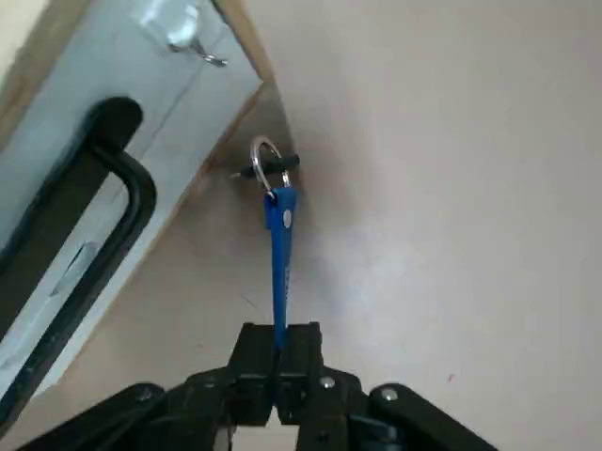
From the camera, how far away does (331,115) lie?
0.977 feet

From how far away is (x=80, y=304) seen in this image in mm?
154

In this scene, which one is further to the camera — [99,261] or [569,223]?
[569,223]

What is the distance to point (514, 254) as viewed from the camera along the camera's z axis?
0.302 m

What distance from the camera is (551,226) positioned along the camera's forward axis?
0.297m

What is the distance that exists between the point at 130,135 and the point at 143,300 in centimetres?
20.6

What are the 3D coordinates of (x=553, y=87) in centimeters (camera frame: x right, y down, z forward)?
(19.7, -11.2, 28.4)

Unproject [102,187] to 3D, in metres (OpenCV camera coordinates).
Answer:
(-0.095, -0.020, 0.170)

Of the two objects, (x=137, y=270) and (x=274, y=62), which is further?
(x=137, y=270)

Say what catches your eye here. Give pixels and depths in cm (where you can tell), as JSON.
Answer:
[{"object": "small hook", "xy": [212, 59], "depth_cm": 18.9}, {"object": "blue key", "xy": [282, 243]}]

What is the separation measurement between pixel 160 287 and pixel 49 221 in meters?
0.184

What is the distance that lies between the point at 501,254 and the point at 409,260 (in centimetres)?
7.6

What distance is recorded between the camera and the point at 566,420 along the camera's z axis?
1.034 feet

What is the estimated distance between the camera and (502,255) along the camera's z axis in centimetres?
30.3

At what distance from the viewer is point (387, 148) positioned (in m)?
0.298

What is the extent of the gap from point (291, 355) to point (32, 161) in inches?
4.43

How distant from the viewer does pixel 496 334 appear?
31.1cm

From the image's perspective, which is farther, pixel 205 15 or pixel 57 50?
pixel 205 15
